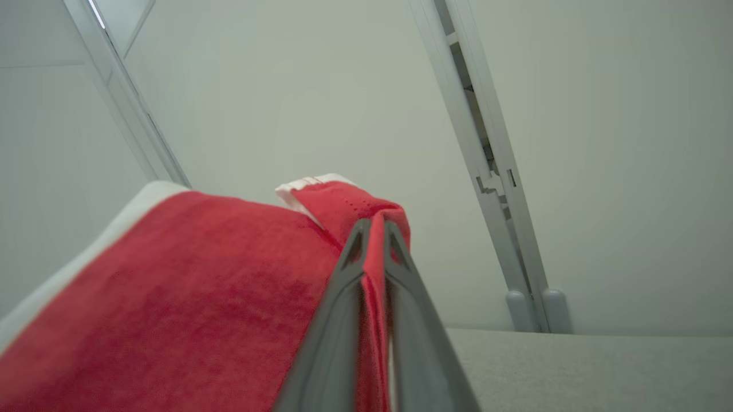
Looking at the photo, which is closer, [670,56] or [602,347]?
[602,347]

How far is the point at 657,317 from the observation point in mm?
465

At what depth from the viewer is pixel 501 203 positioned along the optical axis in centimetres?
53.8

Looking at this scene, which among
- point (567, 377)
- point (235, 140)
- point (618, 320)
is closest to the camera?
point (567, 377)

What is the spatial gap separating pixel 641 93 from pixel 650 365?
356 millimetres

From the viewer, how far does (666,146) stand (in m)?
0.386

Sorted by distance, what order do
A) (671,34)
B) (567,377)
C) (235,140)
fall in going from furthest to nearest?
(235,140)
(671,34)
(567,377)

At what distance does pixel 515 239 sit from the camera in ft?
1.816

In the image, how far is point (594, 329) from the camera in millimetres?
527

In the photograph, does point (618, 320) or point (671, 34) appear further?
point (618, 320)

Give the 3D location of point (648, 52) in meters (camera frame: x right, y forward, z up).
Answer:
(0.380, 0.364, 0.204)

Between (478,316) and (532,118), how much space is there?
443 mm

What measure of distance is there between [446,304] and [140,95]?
1237 millimetres

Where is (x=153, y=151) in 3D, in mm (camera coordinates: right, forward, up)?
(-786, 1032, 193)

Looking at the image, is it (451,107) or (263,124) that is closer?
(451,107)

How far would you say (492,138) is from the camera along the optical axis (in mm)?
505

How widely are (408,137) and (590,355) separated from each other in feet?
1.443

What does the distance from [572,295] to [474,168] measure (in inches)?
12.02

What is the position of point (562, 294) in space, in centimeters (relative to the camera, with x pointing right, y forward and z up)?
(37.5, 53.5, -17.5)

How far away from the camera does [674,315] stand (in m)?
0.449

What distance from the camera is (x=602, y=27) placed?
0.379 meters

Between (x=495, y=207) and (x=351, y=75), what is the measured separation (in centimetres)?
39.5

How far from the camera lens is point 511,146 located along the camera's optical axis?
49.3cm
